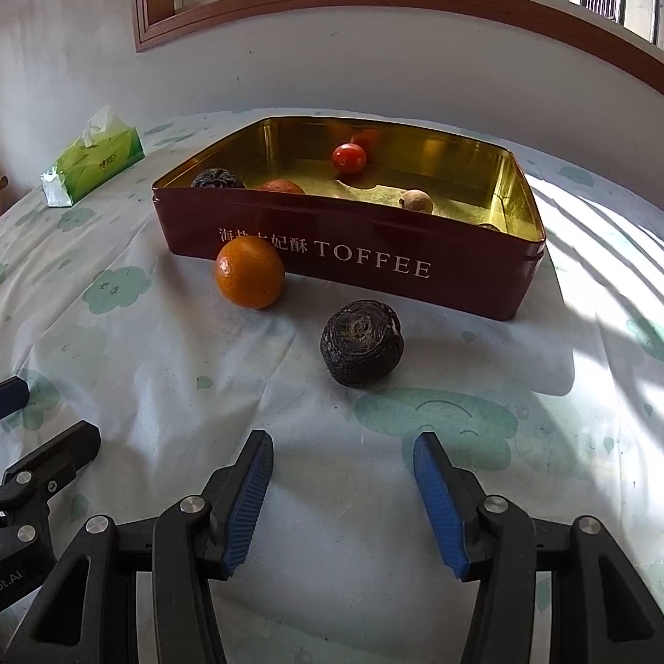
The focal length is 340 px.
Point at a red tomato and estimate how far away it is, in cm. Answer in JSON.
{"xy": [348, 158], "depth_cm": 25.9}
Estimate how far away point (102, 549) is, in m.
0.052
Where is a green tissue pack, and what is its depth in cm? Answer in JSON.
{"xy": [108, 148], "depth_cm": 29.8}
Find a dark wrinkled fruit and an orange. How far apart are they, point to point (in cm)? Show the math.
Dark wrinkled fruit: at (360, 343), depth: about 13.4 cm
Orange: at (251, 272), depth: about 15.1 cm
Offset in the image plane: about 6.1 cm
Depth offset = 15.1 - 13.4 = 1.7 cm
Straight-line distance = sqrt(offset in the image plane^2 + depth offset^2) = sqrt(6.1^2 + 1.7^2) = 6.3 cm
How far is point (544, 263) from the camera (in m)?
0.205
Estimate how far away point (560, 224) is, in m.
0.247
